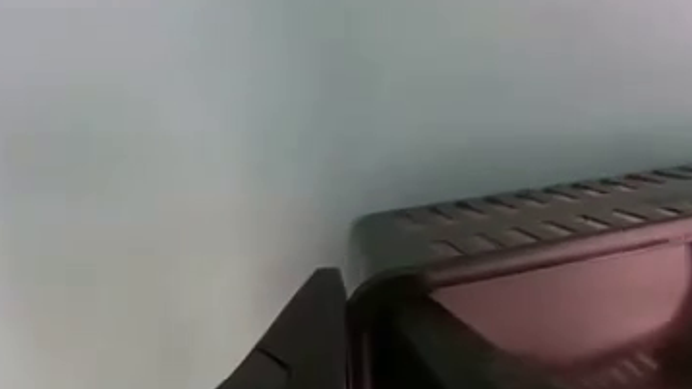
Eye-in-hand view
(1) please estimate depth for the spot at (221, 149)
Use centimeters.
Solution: Approx. 14.9 cm
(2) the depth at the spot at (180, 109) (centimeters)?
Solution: Approx. 14.4 cm
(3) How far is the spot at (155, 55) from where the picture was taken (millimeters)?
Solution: Approx. 140 mm
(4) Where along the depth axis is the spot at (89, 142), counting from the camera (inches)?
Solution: Approx. 5.6 in
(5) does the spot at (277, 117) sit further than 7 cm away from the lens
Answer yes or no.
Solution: Yes
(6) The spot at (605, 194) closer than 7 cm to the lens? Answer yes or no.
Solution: No
